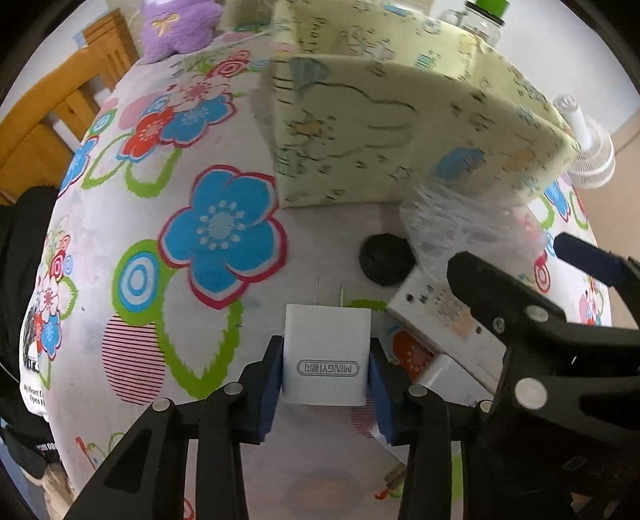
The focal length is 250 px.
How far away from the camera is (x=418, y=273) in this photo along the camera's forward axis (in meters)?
0.12

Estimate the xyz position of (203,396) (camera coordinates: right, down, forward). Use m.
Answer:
(-0.068, 0.066, 0.116)

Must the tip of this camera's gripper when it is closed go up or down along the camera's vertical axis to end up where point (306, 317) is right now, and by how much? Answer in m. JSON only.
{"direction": "up", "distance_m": 0.018}

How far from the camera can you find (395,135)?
0.291 feet

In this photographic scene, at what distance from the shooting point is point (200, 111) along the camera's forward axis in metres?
0.17

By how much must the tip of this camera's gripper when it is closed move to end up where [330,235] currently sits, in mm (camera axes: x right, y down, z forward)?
(5, -61, 15)

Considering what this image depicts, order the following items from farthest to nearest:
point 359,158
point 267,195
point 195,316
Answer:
point 267,195, point 195,316, point 359,158

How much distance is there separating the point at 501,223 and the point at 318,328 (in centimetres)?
12.0

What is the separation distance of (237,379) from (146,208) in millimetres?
134

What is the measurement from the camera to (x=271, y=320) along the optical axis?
130 mm

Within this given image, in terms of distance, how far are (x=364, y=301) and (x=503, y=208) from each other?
0.496 ft

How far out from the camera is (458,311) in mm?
117

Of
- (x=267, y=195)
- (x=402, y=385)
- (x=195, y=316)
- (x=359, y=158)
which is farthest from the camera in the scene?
(x=267, y=195)

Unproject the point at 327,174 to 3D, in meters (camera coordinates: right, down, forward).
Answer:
(0.003, -0.052, 0.114)

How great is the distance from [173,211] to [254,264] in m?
0.07

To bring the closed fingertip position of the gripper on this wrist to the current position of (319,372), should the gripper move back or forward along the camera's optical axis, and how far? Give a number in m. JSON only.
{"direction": "back", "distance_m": 0.030}

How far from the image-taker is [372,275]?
0.457 feet

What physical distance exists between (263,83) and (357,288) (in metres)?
0.11

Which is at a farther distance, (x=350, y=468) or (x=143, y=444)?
(x=350, y=468)

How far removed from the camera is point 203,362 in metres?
0.12

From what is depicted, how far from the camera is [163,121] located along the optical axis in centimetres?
16.1

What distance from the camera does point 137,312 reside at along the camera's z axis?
4.80 inches

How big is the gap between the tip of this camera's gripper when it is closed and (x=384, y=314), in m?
0.04

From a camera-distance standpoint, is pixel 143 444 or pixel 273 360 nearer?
pixel 143 444

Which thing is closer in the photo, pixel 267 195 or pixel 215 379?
pixel 215 379

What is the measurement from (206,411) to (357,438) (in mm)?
94

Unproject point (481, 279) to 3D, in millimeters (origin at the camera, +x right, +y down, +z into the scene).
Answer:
(55, 0, 72)
